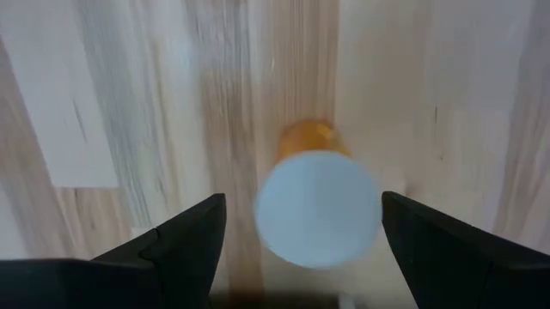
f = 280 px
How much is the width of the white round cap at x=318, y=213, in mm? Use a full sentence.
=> The white round cap at x=318, y=213 is approximately 43 mm in width.
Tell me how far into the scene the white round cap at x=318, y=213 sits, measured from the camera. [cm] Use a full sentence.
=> The white round cap at x=318, y=213 has a depth from the camera of 9.4 cm.
